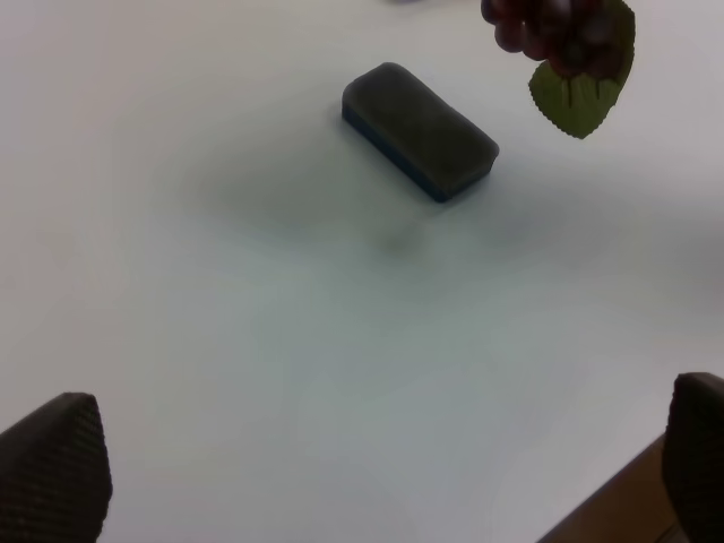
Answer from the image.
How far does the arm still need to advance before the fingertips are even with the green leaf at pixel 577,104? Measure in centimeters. 27.3cm.
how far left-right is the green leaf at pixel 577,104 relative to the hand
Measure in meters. 0.112m to the right.
